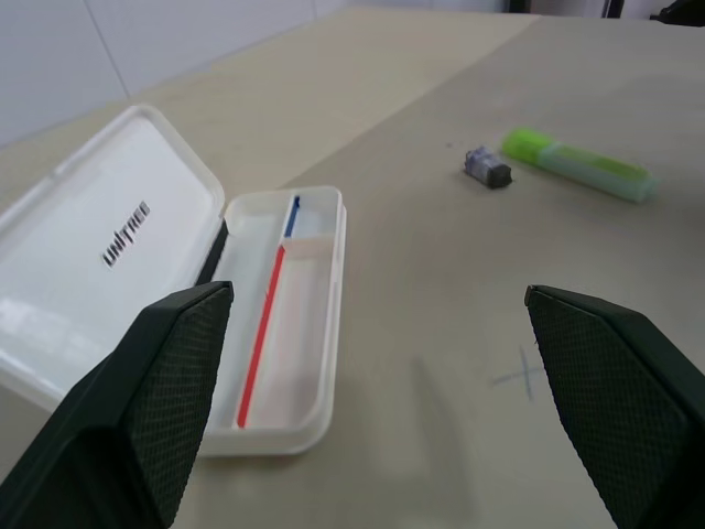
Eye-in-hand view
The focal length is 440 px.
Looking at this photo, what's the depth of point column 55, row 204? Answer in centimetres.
Estimated at 19.1 centimeters.
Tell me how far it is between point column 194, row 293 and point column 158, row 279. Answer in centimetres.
roughly 16.4 centimeters
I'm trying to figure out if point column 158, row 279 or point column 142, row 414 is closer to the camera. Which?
Point column 142, row 414 is closer to the camera.
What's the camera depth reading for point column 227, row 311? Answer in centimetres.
Maybe 9.9 centimeters.
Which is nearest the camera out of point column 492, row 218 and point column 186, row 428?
It's point column 186, row 428.
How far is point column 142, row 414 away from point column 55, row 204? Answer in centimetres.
approx 17.2 centimeters
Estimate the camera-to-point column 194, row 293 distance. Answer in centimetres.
The camera is 8.8 centimeters from point column 194, row 293.
